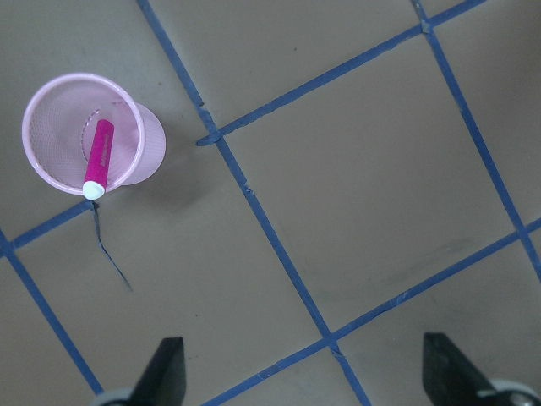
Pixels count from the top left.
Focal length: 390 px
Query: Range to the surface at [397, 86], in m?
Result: 0.401 m.
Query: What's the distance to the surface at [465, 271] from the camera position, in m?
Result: 0.425 m.
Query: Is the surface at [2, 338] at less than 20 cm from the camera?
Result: Nope.
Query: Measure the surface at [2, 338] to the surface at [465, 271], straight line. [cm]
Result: 49.1 cm.
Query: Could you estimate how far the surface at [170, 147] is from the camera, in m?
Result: 0.391 m.
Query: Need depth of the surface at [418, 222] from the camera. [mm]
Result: 416 mm.
